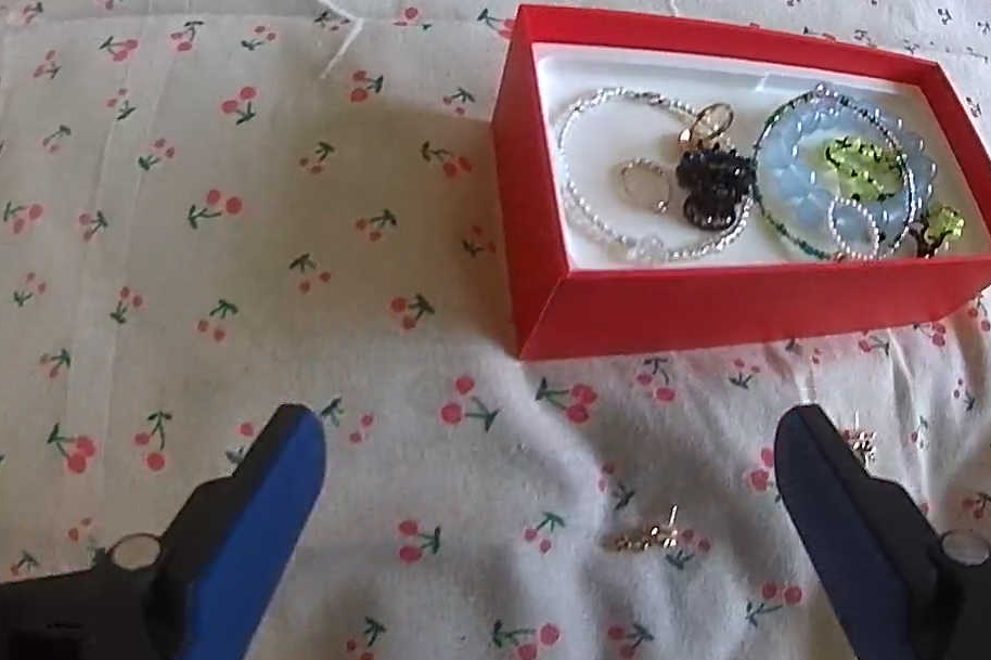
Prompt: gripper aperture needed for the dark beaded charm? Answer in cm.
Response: about 1.9 cm

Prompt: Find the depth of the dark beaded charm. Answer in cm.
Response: about 18.3 cm

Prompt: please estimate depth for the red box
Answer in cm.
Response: about 16.9 cm

